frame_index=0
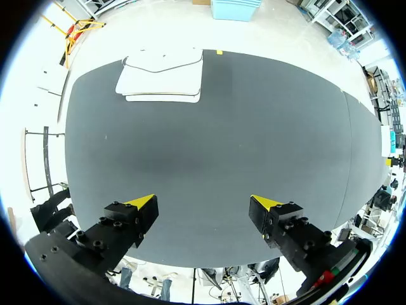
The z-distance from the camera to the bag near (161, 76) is 0.244 m.
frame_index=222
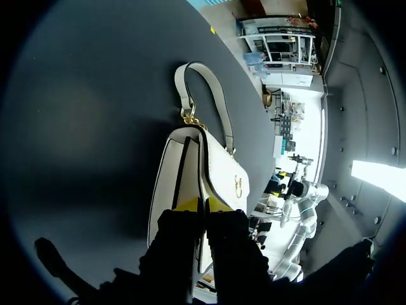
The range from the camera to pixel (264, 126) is 0.704 m.
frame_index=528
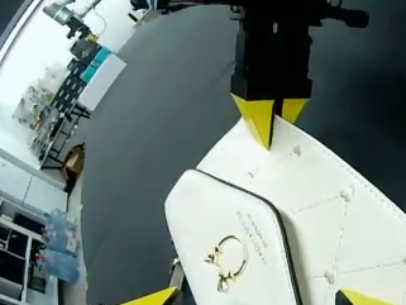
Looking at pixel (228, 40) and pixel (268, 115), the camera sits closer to pixel (268, 115).
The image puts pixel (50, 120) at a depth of 4.724 m.
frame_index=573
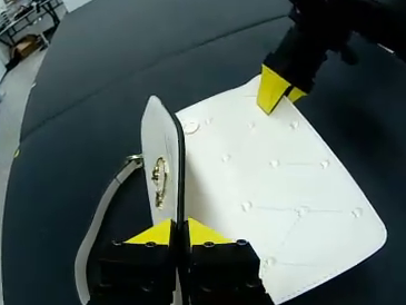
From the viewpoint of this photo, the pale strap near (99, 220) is 0.242 m away.
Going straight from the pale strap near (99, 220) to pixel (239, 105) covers 0.198 m.
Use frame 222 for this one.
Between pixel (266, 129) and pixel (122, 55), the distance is 0.830 m.
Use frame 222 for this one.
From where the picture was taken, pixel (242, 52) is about 2.576 m away.
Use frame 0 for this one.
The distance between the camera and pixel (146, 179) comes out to 0.323 m.
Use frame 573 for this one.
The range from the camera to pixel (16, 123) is 2.050 m.
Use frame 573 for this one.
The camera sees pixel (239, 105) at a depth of 0.228 m.
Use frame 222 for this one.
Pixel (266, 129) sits 0.767 m from the camera.
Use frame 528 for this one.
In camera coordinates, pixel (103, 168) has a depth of 0.661 m.
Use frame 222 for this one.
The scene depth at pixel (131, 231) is 0.118 m.
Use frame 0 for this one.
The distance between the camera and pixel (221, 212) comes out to 0.325 m.
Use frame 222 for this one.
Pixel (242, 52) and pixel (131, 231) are 3.699 m apart.
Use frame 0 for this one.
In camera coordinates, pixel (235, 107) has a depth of 0.315 m.
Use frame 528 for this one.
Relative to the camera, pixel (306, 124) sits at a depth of 0.239 m.
